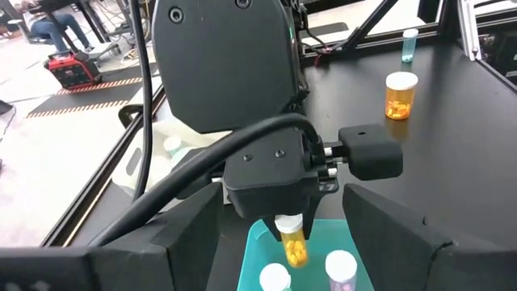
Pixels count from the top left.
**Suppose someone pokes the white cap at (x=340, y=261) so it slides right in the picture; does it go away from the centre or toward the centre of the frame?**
away from the centre

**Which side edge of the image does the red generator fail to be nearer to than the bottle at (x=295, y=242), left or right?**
right

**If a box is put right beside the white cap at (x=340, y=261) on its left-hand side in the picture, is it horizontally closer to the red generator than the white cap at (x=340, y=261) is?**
yes

